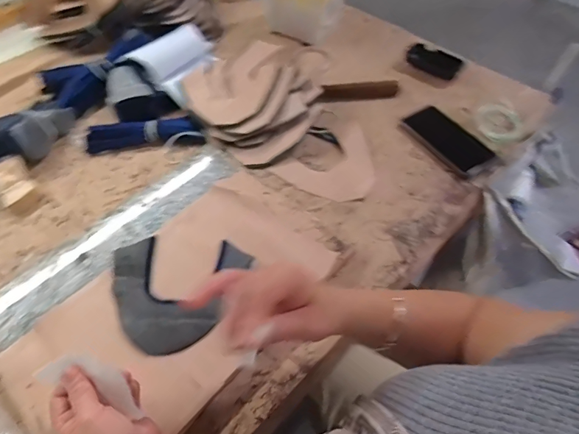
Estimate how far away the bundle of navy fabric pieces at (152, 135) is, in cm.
69.8
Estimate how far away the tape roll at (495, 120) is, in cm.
72.8
